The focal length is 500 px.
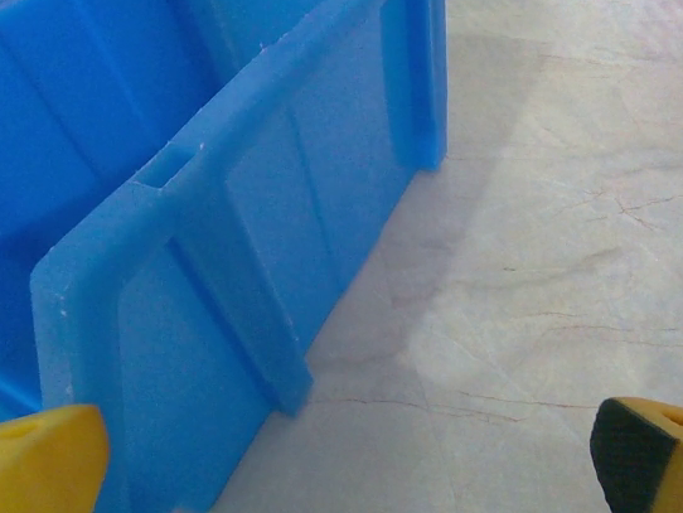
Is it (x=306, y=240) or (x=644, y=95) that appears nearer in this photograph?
(x=306, y=240)

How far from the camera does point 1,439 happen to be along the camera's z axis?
77 mm

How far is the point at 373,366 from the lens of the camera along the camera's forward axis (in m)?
0.187

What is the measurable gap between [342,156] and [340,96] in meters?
0.022

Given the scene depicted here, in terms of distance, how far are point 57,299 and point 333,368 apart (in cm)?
12.1

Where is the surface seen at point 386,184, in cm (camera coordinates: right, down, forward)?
(2.0, -3.2, 21.8)

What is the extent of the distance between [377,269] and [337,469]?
0.277 ft

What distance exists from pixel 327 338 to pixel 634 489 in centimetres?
12.8

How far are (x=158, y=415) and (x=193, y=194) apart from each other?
0.057 metres

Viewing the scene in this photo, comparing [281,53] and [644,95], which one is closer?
[281,53]

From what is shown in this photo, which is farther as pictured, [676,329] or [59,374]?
[676,329]

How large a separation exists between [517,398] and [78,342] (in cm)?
13.9

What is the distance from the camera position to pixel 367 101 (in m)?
0.177

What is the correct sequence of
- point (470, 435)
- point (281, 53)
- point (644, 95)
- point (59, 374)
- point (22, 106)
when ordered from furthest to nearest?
point (644, 95)
point (22, 106)
point (470, 435)
point (281, 53)
point (59, 374)

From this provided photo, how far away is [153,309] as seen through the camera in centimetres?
10.8

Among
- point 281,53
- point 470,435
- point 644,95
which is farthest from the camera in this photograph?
point 644,95

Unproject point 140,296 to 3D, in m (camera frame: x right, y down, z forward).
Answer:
(-0.042, 0.008, 0.103)

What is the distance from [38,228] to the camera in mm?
211

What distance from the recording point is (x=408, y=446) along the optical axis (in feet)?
0.543

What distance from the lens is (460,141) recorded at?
0.263 m

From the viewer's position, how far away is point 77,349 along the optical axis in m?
0.087

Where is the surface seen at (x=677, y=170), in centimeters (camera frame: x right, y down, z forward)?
(15.3, -3.9, 22.3)

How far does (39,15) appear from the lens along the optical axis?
196 mm
